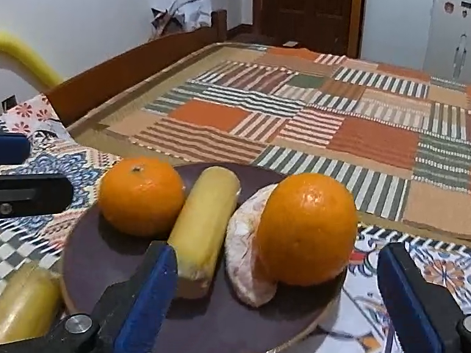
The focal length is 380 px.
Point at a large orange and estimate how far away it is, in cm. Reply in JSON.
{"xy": [307, 227], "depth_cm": 19.2}
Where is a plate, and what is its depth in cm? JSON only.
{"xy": [209, 335], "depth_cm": 19.5}
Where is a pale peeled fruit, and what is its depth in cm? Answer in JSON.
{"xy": [253, 288], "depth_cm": 21.6}
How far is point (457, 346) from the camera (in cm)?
6.9
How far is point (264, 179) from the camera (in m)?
0.309
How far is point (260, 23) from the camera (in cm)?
285.1
